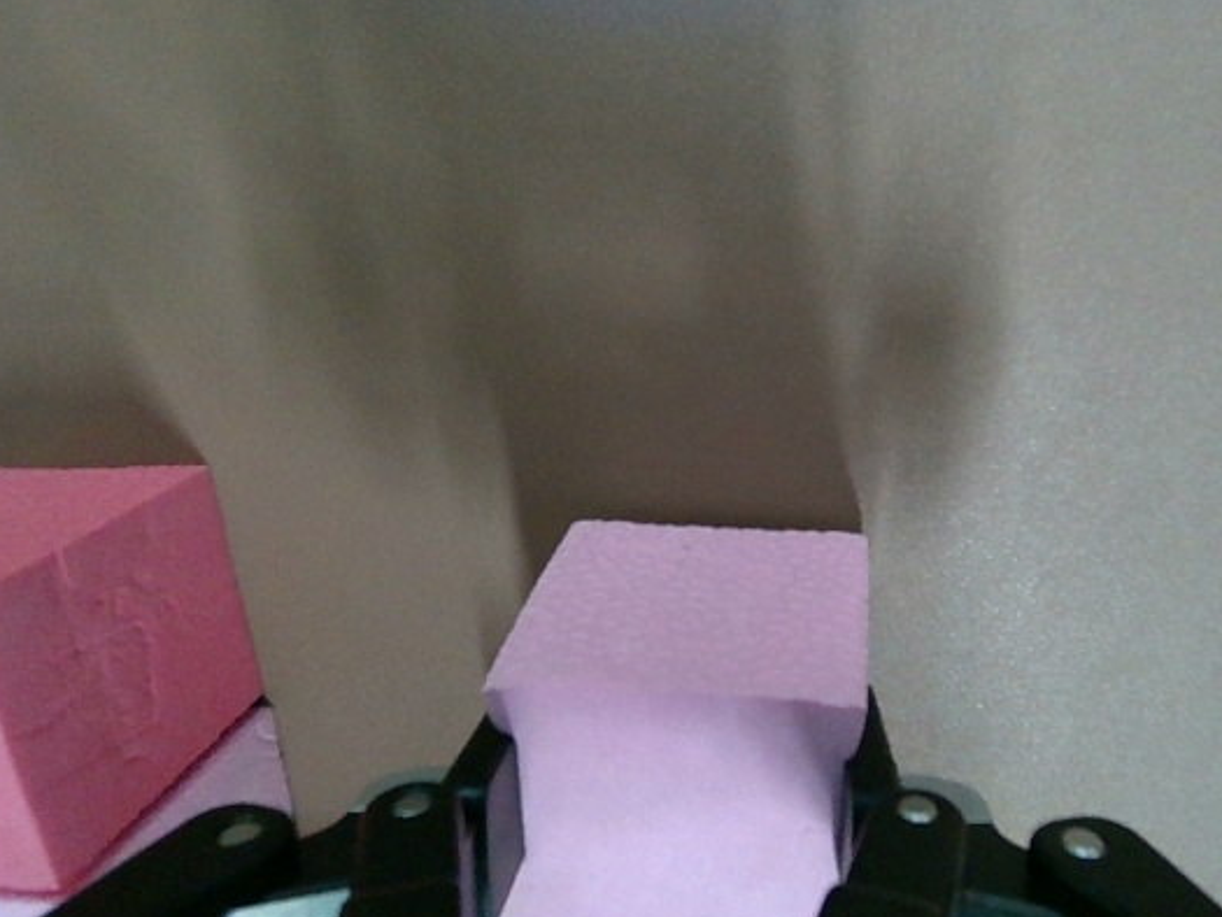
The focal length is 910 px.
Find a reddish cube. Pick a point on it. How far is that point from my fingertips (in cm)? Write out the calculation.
Where the fingertips would meet: pixel (688, 760), depth ≈ 16.4 cm
Reddish cube: pixel (98, 666), depth ≈ 16.8 cm
Forward = object depth - fingertip depth = 16.8 - 16.4 = 0.4 cm
Right of the fingertips ≈ -11.1 cm
Down from the fingertips ≈ -1.6 cm
Distance = √(forward² + right² + down²) = √(0.4² + (-11.1)² + (-1.6)²) = 11.2 cm
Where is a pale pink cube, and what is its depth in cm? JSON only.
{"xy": [692, 666], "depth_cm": 13.3}
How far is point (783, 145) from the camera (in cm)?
16.3
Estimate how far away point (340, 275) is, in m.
0.181
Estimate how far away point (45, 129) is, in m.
0.179
